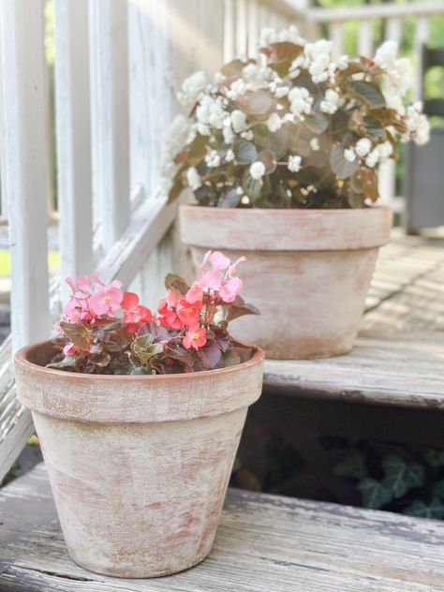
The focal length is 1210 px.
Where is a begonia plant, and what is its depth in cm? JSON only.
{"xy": [291, 126], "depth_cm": 125.8}
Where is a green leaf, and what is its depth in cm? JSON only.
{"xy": [402, 475], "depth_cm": 127.2}
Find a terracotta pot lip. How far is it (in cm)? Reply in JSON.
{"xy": [128, 377], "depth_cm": 100.1}
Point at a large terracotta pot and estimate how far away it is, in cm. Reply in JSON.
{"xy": [137, 458], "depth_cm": 101.8}
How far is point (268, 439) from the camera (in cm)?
139.4
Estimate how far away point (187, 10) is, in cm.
140.9
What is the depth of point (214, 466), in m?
1.051
